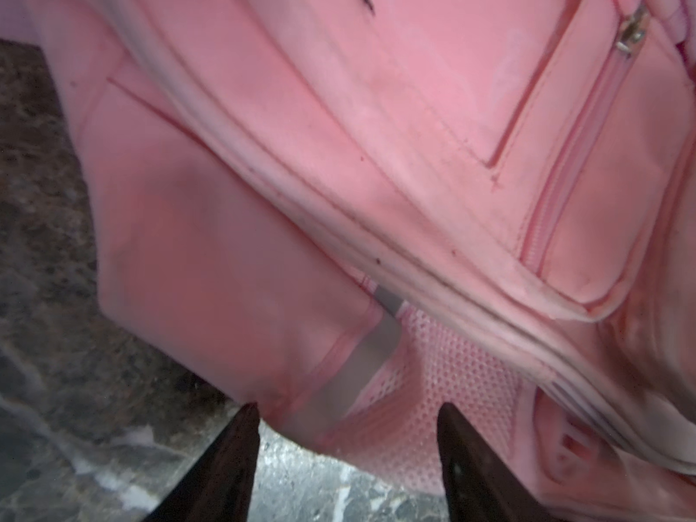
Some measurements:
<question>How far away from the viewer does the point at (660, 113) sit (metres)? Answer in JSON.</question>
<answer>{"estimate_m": 0.110}</answer>
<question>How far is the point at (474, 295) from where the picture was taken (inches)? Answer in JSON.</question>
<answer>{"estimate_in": 3.4}</answer>
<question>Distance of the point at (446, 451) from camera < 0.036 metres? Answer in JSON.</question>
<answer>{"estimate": false}</answer>
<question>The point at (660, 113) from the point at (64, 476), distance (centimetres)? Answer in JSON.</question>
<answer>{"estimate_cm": 23.7}</answer>
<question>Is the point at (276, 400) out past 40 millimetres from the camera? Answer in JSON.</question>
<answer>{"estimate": true}</answer>
